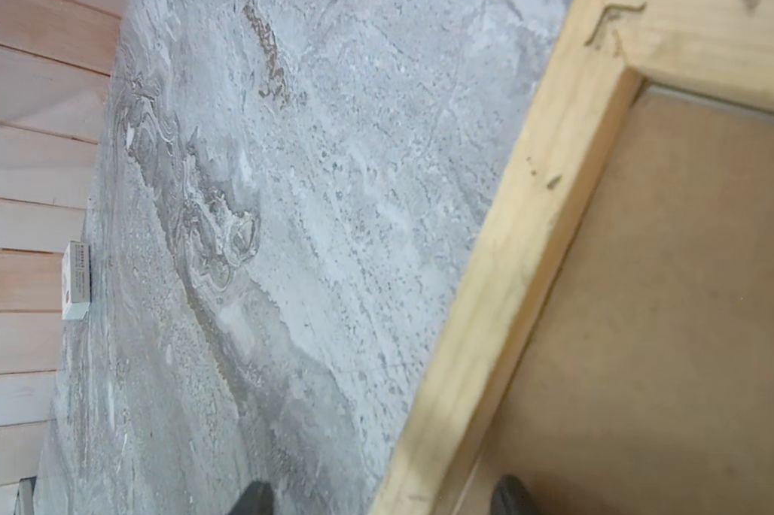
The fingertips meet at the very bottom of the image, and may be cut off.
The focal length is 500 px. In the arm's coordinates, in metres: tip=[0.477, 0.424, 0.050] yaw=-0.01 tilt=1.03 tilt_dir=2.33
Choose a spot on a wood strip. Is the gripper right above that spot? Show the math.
Wood strip: pixel (589, 83)
Spot straight below the gripper: (422, 494)
Error right in the picture ≈ 0.041 m
Error up in the picture ≈ 0.069 m
Picture right, in the arm's axes = (cos(yaw), sin(yaw)) = (cos(-0.01), sin(-0.01)) = (1.000, -0.010)
Picture up, in the arm's axes = (-sin(yaw), cos(yaw)) = (0.010, 1.000)
Move = error right × picture right + error up × picture up = 0.041 × (1.000, -0.010) + 0.069 × (0.010, 1.000) = (0.042, 0.069) m
Target = tip + move = (0.477, 0.424) + (0.042, 0.069) = (0.519, 0.493) m
Distance to move = √(0.042² + 0.069²) = 0.081 m
Lined up (within 0.02 m)? 0.081 ≥ 0.02, so no
